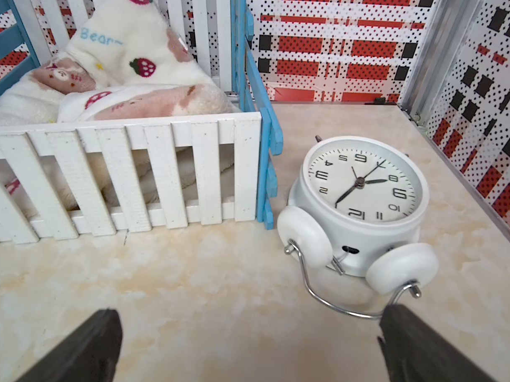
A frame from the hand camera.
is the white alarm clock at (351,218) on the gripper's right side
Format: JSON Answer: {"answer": true}
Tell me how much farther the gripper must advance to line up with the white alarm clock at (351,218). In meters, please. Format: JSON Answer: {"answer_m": 0.106}
